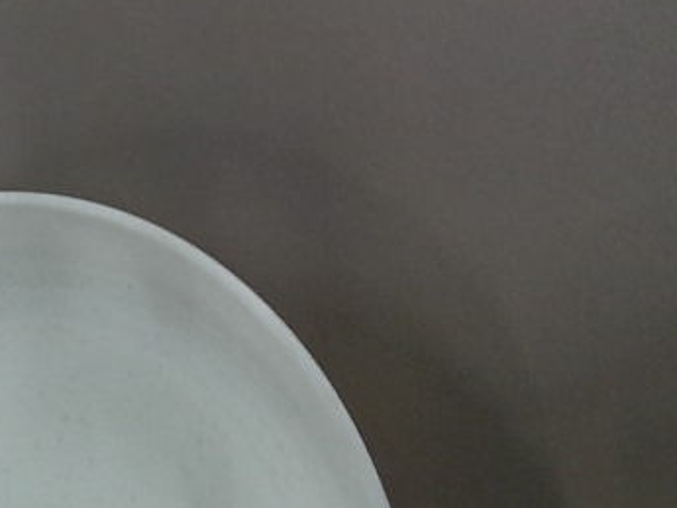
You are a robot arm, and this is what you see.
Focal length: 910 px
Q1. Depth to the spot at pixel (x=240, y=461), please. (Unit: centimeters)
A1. 20.1 cm

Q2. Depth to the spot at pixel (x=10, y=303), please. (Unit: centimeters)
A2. 21.6 cm

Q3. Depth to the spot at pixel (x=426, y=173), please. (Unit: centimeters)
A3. 21.2 cm

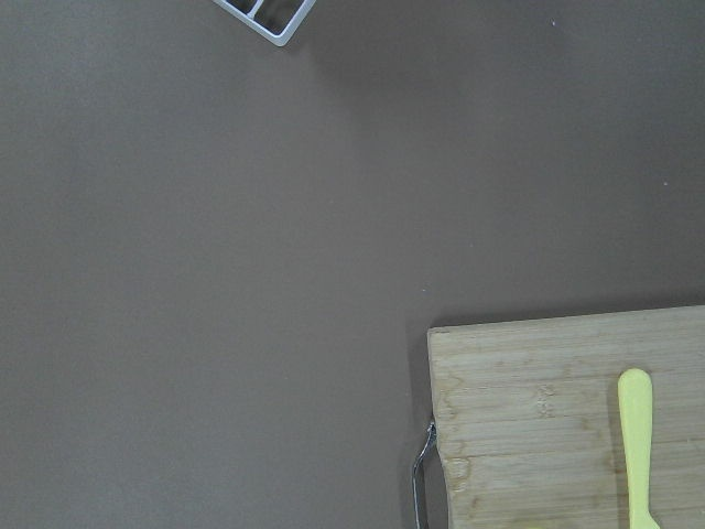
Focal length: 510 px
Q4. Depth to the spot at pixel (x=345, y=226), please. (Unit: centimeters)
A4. 35.5 cm

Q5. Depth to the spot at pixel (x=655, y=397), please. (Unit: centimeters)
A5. 33.6 cm

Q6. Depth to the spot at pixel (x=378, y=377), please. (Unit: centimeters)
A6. 35.5 cm

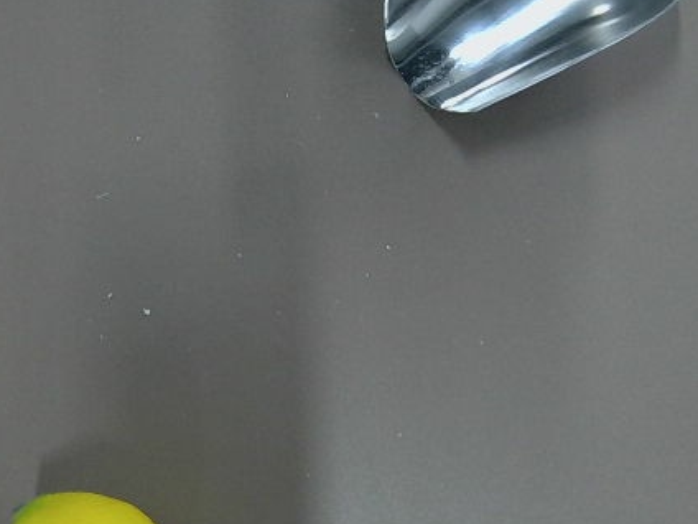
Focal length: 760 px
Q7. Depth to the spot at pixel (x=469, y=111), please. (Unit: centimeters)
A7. 35.4 cm

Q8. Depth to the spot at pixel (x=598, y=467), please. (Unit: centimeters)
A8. 35.4 cm

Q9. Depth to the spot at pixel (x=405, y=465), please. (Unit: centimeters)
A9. 35.9 cm

